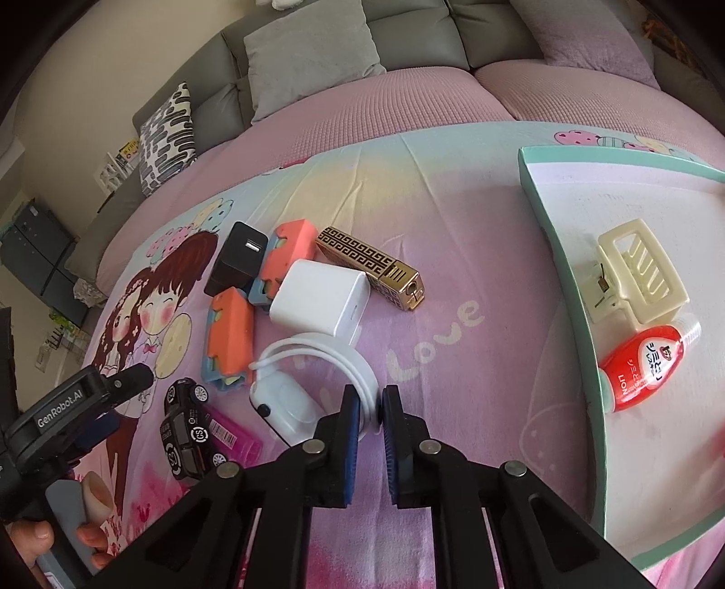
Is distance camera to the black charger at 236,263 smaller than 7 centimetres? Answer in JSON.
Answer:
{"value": false}
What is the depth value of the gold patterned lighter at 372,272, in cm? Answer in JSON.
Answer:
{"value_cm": 14.4}
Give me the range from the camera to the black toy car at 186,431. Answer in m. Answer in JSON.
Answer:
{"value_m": 0.125}
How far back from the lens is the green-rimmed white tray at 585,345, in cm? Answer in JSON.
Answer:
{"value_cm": 8.6}
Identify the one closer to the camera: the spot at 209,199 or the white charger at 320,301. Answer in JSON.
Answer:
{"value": "white charger at 320,301"}
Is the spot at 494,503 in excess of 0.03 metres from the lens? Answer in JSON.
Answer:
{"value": true}
